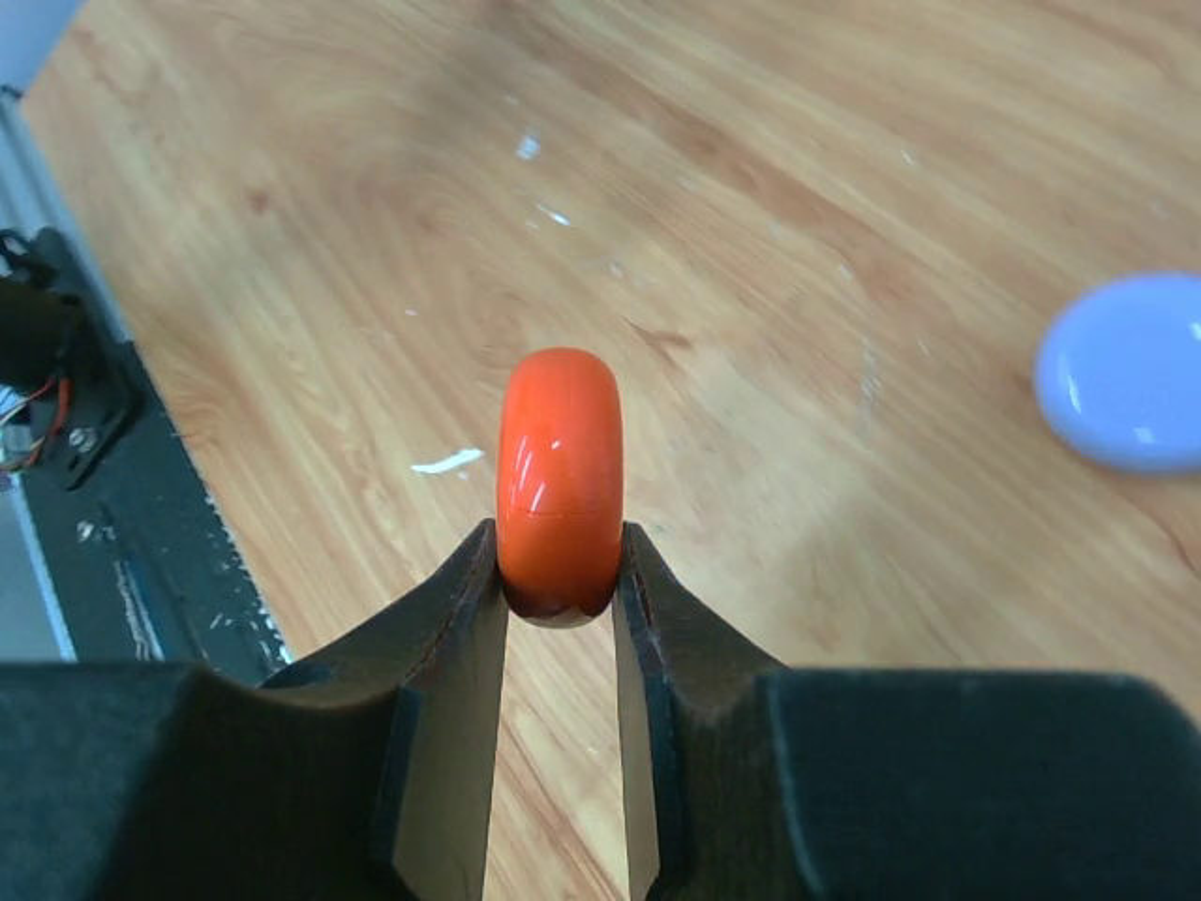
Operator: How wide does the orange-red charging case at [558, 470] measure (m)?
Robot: My estimate is 0.020 meters.
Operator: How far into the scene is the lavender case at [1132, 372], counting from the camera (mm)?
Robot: 172 millimeters or so.
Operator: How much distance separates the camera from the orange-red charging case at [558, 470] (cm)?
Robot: I'd estimate 10.9 centimeters.
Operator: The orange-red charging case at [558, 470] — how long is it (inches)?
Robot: around 1.7 inches
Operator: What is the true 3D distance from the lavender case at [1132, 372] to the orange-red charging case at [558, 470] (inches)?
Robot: roughly 5.9 inches
